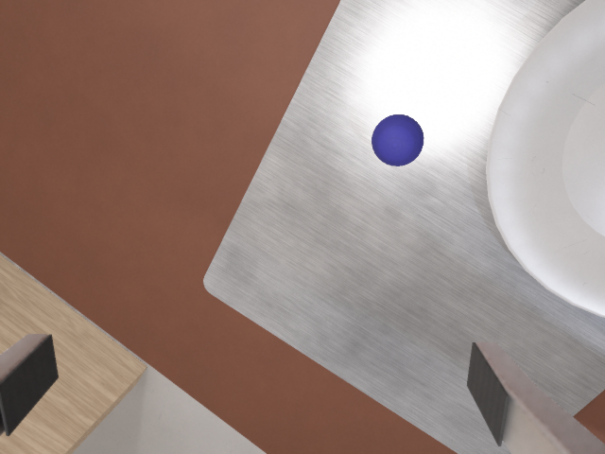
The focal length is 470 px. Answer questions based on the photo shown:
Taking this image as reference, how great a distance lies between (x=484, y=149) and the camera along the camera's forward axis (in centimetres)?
37.4

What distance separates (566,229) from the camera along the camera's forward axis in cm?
36.9

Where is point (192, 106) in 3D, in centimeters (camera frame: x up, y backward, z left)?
(11.1, -43.4, 10.1)

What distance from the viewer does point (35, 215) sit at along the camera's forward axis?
534 millimetres

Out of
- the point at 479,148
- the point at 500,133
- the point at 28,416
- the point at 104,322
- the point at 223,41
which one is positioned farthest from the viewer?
the point at 28,416

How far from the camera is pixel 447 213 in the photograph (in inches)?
15.73

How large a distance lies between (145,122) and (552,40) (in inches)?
13.70

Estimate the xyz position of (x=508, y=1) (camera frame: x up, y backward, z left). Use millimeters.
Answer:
(160, -336, -146)

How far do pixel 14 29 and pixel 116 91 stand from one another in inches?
4.74

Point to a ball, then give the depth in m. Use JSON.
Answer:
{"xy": [397, 140], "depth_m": 0.351}

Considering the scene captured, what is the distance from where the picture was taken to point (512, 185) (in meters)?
0.362

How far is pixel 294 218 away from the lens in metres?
0.442

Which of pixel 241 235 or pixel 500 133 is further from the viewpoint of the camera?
pixel 241 235

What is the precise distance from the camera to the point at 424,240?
41.3 centimetres

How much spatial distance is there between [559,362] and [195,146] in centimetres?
38.4

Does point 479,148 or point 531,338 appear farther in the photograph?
point 531,338

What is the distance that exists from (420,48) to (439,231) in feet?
0.491

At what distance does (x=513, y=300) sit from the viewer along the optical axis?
16.11 inches
